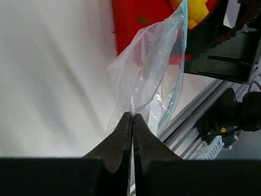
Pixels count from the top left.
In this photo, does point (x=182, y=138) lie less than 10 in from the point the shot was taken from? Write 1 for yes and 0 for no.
0

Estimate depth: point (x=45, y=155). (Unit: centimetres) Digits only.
36.1

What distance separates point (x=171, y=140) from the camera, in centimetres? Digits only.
52.5

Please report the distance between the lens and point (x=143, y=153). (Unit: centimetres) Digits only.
8.0

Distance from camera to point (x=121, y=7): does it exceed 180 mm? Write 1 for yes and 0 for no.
1

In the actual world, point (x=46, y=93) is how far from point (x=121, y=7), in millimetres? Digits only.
204

